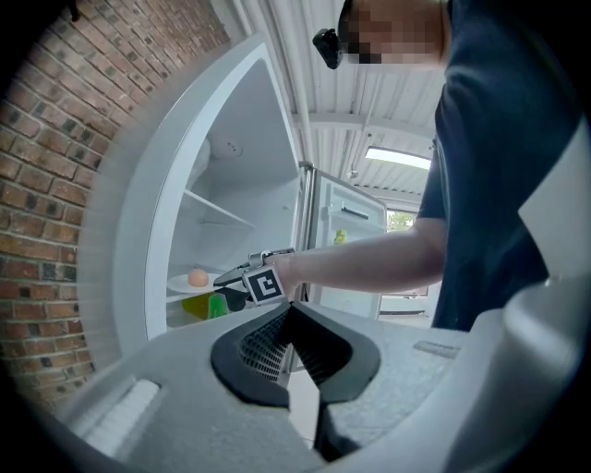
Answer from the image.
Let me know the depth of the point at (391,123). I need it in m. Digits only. 1.36
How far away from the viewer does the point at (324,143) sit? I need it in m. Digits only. 2.22
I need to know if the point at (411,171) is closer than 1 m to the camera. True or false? False.
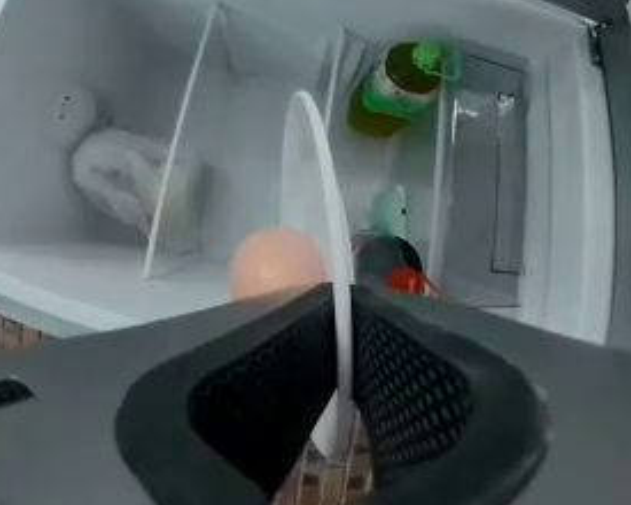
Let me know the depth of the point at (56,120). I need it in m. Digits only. 0.44
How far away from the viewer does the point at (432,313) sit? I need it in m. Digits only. 0.09
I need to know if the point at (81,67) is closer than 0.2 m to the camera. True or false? False.
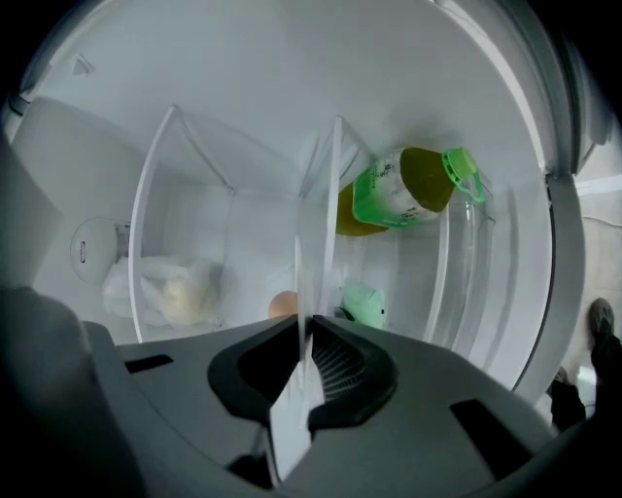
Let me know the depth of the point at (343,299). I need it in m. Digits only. 0.39
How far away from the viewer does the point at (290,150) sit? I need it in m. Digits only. 0.21
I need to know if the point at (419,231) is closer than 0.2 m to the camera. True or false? False.
